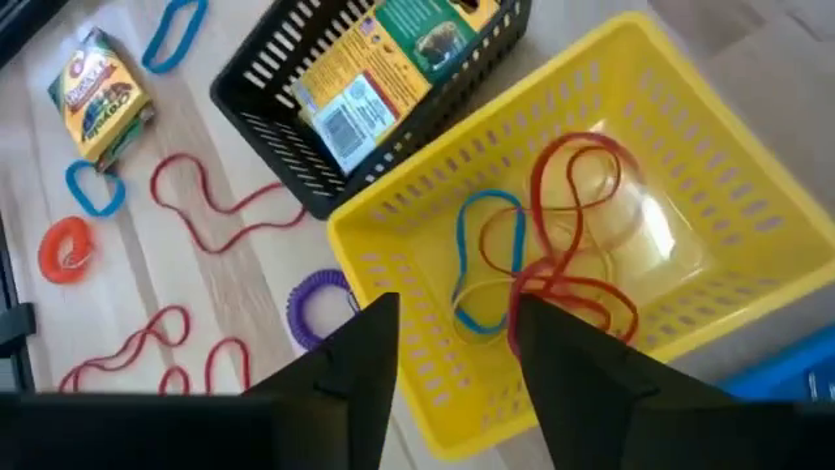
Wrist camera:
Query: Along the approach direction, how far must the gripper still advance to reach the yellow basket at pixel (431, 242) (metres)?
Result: It's 0.117m.
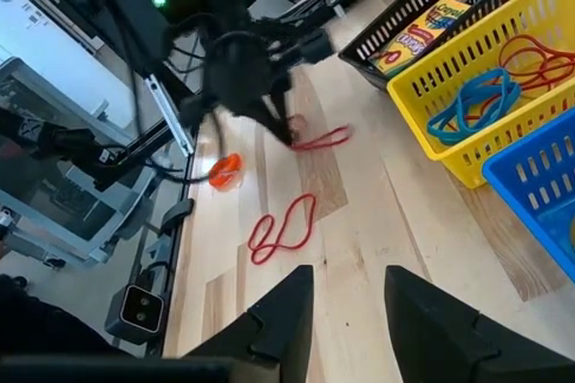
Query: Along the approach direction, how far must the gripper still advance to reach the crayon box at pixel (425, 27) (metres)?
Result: It's 0.322m.
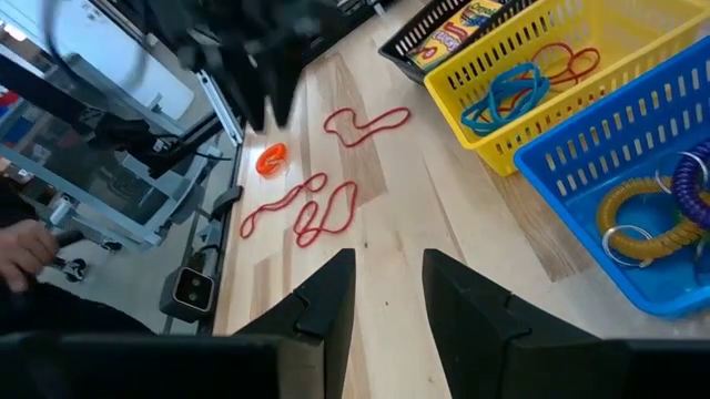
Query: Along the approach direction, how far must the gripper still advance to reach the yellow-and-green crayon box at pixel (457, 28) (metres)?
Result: It's 0.321m.
